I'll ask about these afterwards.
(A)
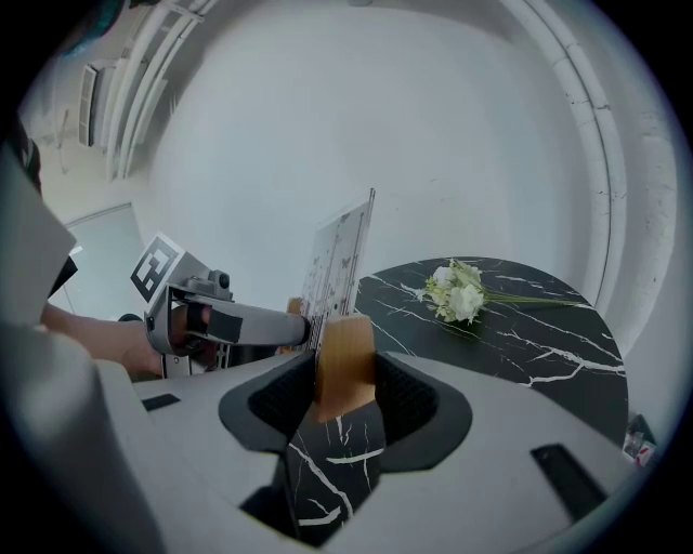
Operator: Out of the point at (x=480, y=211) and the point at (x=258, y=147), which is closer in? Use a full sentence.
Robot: The nearer to the camera, of the point at (x=480, y=211) and the point at (x=258, y=147), is the point at (x=480, y=211).
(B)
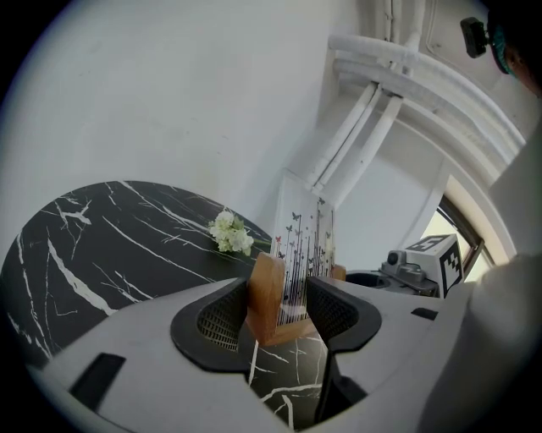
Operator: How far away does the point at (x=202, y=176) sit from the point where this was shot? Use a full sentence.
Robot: The range from the camera to the point at (x=202, y=176) is 535 millimeters.
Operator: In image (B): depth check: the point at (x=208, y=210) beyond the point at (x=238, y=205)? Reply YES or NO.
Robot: NO.
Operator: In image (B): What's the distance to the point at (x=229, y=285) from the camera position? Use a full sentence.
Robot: The distance between the lens and the point at (x=229, y=285) is 92 millimeters.
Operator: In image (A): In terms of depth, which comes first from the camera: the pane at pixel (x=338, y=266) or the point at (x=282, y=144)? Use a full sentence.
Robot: Of the pane at pixel (x=338, y=266) and the point at (x=282, y=144), the one in front from the camera's view is the pane at pixel (x=338, y=266).
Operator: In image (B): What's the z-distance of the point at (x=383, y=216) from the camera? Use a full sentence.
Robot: The camera sees the point at (x=383, y=216) at a depth of 707 millimeters.
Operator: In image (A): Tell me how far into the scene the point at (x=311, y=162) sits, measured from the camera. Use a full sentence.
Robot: The distance between the lens and the point at (x=311, y=162) is 587 millimeters.
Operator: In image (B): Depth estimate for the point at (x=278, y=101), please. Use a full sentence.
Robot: Relative to the camera, the point at (x=278, y=101) sits at a depth of 545 millimeters.
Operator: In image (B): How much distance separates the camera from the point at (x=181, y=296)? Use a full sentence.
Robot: From the lens, the point at (x=181, y=296) is about 64 millimeters away.
